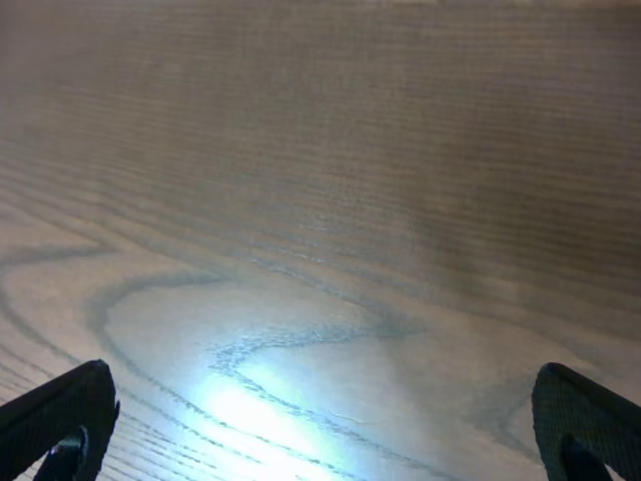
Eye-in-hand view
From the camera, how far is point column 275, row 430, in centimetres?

The camera is 23.2 cm from point column 275, row 430.

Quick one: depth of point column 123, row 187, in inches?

11.0 in, roughly.

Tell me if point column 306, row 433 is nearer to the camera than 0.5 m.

yes

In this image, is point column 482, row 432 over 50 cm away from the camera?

no

